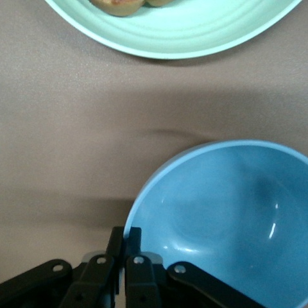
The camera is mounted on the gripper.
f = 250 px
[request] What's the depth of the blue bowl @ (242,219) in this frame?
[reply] 194 mm.
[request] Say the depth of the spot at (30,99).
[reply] 180 mm.
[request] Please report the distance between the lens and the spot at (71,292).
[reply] 87 mm.
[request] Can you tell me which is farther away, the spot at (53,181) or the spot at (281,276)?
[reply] The spot at (53,181).
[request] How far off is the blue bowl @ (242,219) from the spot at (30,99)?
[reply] 185 mm.
